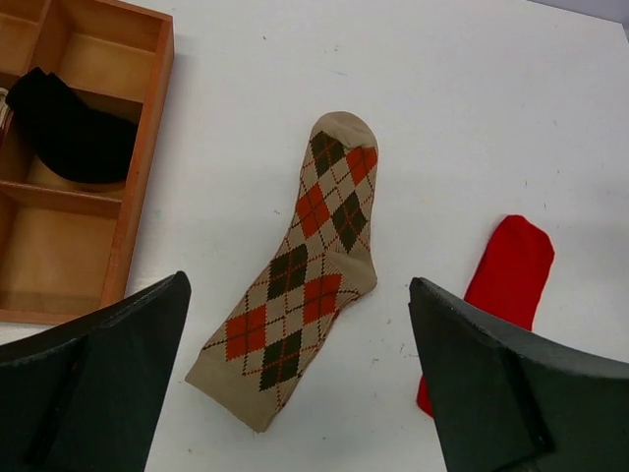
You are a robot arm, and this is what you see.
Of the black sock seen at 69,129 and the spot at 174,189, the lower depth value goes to the black sock seen at 69,129.
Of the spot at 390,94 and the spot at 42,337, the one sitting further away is the spot at 390,94.
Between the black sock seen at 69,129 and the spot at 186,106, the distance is 4.2 in.
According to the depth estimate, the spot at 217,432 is 11.7 in from the camera.
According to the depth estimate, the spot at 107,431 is 3.6 in from the camera.
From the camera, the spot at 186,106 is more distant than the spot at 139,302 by 9.8 in.
